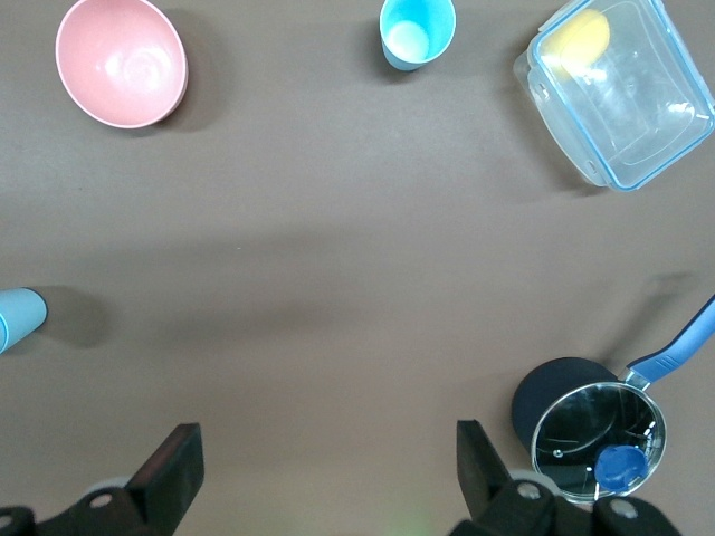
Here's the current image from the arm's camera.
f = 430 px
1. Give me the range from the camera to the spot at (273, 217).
Roughly 544 mm.
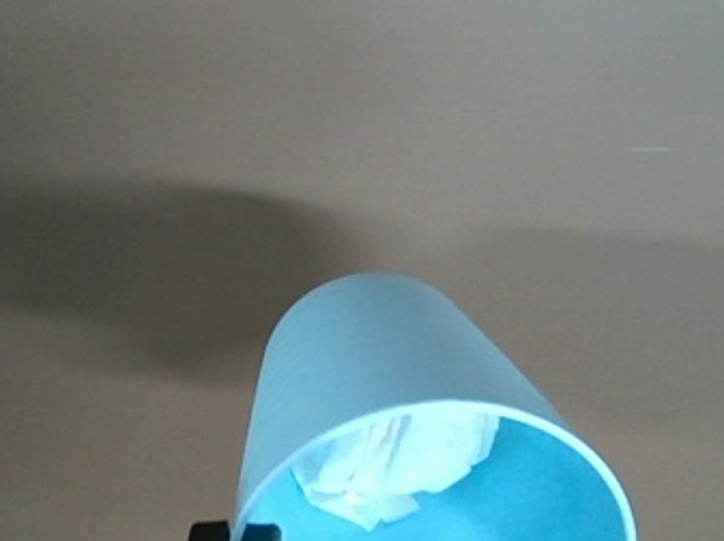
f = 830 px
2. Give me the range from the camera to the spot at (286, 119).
Roughly 267 mm.
